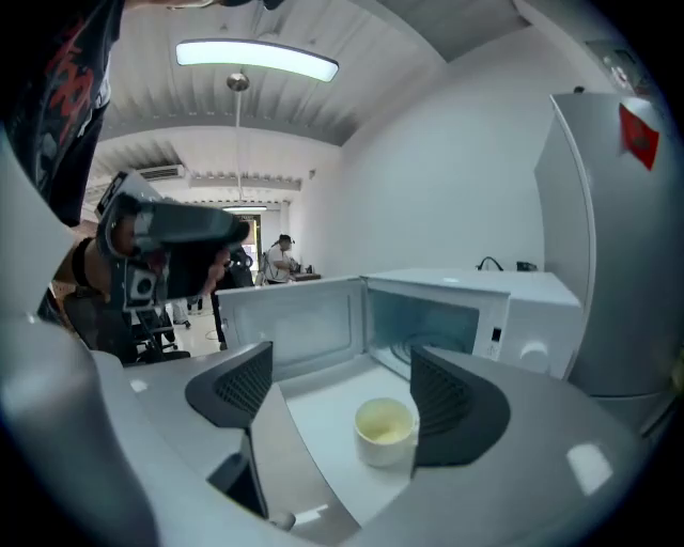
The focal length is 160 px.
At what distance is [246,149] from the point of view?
199.0 centimetres

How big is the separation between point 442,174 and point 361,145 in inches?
47.02

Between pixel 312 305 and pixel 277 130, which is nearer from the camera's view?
pixel 312 305

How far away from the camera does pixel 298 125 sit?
66.97 inches

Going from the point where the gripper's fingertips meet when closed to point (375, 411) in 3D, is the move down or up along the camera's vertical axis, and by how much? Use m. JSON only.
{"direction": "down", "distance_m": 0.156}

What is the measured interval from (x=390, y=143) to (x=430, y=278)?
163.5cm

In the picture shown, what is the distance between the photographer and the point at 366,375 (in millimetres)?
372

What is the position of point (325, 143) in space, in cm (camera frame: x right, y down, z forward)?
(-23.9, -181.0, 196.1)

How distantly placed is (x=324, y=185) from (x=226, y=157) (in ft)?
5.941

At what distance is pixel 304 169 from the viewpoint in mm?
2939

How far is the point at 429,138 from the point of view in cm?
98.3

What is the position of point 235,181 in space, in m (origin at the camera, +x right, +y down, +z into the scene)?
(-2.263, -1.892, 2.813)

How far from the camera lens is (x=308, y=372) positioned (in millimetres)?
382

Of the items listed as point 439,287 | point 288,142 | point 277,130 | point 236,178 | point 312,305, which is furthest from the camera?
point 236,178

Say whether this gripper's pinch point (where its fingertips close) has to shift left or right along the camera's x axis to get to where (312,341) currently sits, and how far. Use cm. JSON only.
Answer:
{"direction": "left", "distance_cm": 6.9}

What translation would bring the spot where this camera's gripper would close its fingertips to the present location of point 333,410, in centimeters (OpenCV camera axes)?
(-1.0, 23.8, 16.4)

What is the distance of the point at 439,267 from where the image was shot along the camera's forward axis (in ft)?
3.608

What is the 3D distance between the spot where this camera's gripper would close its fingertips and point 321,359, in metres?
0.351

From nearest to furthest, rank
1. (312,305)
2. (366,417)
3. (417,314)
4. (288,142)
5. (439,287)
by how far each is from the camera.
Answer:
(366,417), (439,287), (312,305), (417,314), (288,142)

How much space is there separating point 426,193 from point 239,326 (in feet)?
4.579

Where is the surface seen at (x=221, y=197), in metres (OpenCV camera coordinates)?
(-3.269, -1.982, 3.571)

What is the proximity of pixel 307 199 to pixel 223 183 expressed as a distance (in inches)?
72.60

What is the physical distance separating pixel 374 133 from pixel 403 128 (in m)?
0.442

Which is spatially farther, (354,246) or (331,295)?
(354,246)

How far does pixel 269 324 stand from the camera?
341 millimetres

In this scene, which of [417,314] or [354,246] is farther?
[354,246]

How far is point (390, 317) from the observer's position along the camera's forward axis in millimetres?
478
